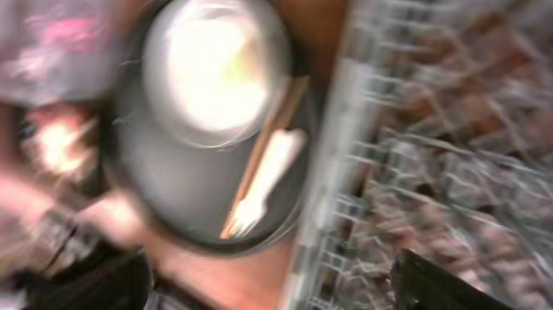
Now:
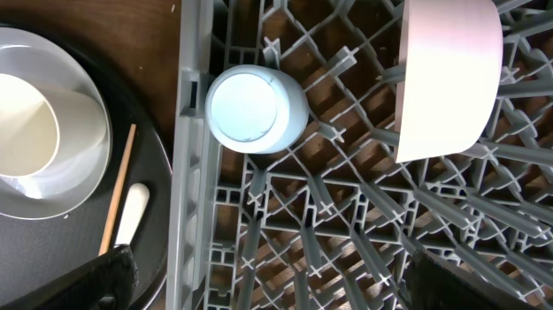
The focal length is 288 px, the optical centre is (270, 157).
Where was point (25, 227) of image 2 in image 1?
[195, 152]
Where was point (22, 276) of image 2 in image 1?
[188, 190]
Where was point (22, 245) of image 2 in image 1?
[191, 166]
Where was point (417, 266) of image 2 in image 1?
on the gripper
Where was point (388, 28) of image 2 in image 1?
out of view
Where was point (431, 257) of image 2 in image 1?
on the gripper
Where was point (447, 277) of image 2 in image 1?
on the gripper
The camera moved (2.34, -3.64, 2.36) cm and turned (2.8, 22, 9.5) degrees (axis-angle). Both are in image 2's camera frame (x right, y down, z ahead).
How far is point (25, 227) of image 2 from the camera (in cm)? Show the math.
Match in image 1: (195, 152)
Lens distortion: small
With the camera's turn undone = (195, 152) rotated by (-2.8, -22, -9.5) degrees = (58, 192)
Disparity in y = 192 - 227 = -35 px
Pixels from centre = 192 - 157 = 35 px
Depth = (focal length * move down - pixels from centre * move ahead) / disparity = (288 * (-3.64) - 35 * 2.36) / (-35) = (-1048.32 - 82.6) / (-35) = -1130.92 / (-35) = 32.3 cm
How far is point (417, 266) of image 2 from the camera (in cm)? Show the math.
Match in image 1: it moves with the camera, so can't triangulate
Depth: about 8.9 cm
